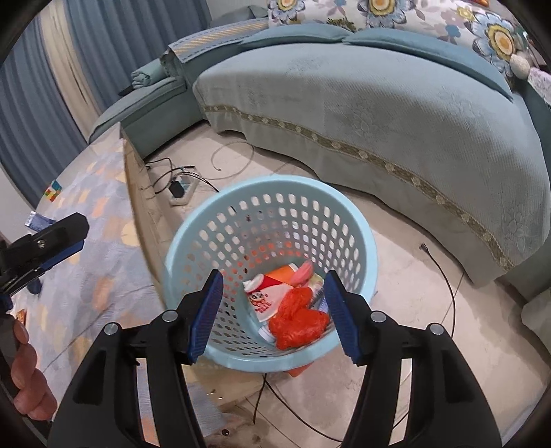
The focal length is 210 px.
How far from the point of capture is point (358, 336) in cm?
6.8

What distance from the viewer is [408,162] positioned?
1.415ft

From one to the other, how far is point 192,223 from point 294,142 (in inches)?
21.47

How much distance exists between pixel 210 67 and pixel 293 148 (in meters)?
0.779

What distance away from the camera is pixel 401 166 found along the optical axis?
1.495 ft

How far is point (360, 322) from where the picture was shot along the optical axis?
0.244ft

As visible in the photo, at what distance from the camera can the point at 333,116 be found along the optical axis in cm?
50.6

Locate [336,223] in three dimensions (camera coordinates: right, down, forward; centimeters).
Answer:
(9.0, -0.1, 30.3)

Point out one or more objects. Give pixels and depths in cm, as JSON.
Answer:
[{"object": "pink packet", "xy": [302, 272], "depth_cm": 41.7}, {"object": "power strip", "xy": [183, 187], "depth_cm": 84.2}, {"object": "light blue perforated basket", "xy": [358, 224], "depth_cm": 24.8}, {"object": "crumpled orange-red plastic bag", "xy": [298, 322], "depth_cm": 30.7}]

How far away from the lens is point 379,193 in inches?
23.11

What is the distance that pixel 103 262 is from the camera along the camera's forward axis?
198 millimetres

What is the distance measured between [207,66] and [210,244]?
1.133 metres

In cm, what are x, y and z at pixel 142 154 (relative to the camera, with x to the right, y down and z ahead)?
(-88.1, -45.9, 115.2)

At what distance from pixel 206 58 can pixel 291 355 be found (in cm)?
133.4

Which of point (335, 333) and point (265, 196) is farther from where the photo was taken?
point (265, 196)

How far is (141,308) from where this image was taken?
160 mm

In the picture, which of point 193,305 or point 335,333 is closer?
point 193,305

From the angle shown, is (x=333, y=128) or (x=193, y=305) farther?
(x=333, y=128)
